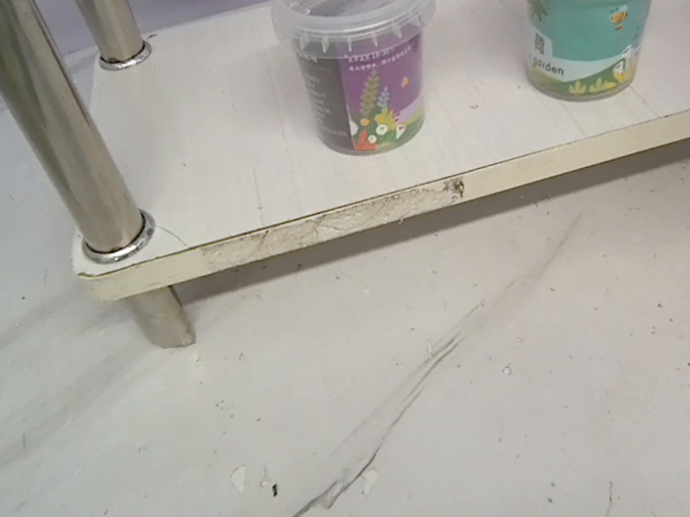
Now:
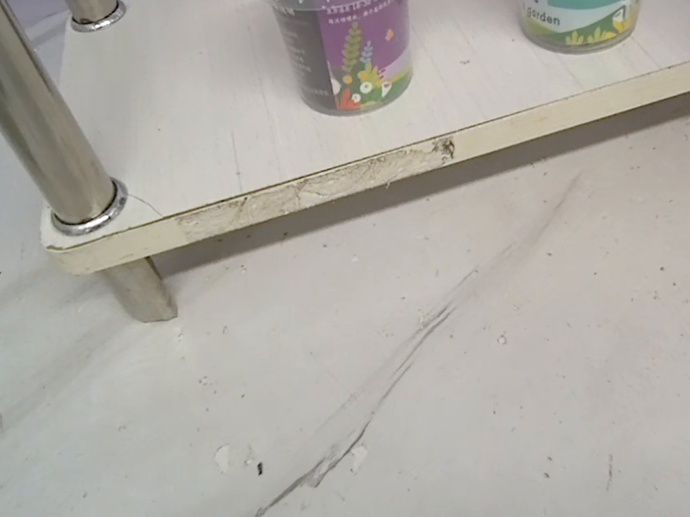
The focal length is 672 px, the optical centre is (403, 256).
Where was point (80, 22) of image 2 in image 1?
[108, 61]
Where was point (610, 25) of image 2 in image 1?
[611, 76]
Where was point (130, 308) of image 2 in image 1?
[151, 334]
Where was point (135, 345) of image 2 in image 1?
[155, 370]
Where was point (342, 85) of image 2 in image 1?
[359, 126]
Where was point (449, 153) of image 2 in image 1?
[459, 192]
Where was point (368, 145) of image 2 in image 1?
[383, 183]
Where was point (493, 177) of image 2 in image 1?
[499, 215]
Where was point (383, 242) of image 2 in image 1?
[393, 275]
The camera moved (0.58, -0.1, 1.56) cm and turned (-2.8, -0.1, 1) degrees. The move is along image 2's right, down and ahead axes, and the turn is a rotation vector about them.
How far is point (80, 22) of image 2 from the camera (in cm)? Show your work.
Match in image 1: (108, 61)
Lens distortion: small, but non-square pixels can throw off triangulation
Depth ~ 37.6 cm
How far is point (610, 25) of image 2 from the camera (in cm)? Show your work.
Match in image 1: (611, 76)
Lens distortion: small, but non-square pixels can throw off triangulation
Depth ~ 29.3 cm
